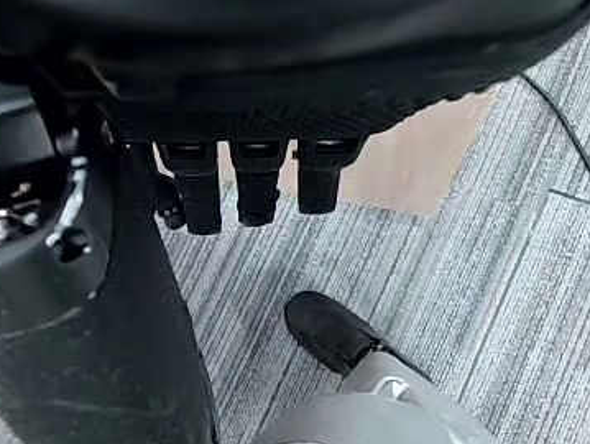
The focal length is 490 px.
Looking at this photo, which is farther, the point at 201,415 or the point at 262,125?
the point at 201,415

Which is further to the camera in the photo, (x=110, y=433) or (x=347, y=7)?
(x=110, y=433)

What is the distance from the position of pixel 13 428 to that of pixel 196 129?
0.06 m

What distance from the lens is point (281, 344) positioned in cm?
55.7

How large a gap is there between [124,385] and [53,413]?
0.043ft

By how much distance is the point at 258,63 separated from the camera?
56 millimetres

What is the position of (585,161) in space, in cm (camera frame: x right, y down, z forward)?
(30.0, -6.0, 59.2)

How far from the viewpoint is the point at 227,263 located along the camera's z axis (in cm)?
58.9

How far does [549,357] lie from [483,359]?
60 mm

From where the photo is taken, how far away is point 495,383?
1.761 feet

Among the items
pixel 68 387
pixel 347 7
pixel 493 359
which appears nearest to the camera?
pixel 347 7

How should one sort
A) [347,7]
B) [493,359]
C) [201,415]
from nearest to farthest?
[347,7] → [201,415] → [493,359]

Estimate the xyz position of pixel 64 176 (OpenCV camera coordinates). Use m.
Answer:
(-0.030, -0.006, 0.062)

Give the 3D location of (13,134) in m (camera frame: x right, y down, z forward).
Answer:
(-0.034, -0.011, 0.057)

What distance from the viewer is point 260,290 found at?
0.58 m

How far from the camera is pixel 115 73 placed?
0.180 ft

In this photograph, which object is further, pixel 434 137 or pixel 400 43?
pixel 434 137

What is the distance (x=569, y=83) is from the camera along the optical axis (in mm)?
620

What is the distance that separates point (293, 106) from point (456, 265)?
1.761ft

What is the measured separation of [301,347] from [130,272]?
1.643 ft

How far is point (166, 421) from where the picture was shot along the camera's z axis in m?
0.09

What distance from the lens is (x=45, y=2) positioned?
0.04 meters

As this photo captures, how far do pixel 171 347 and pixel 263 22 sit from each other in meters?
0.06
